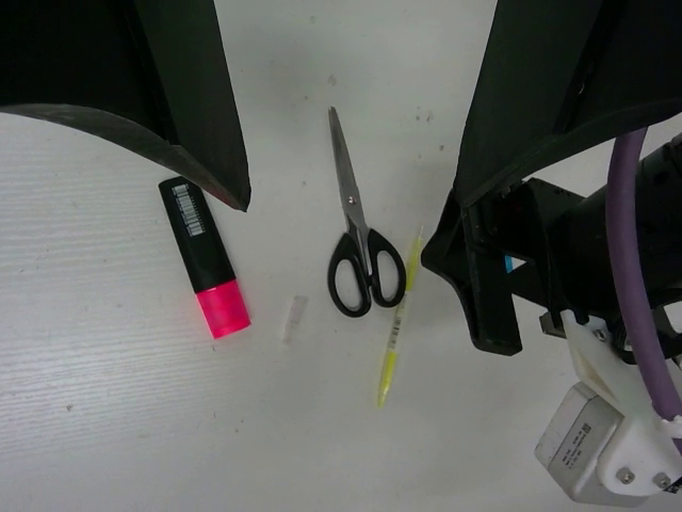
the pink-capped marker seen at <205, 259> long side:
10.5 centimeters
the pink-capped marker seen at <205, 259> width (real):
2.7 centimeters
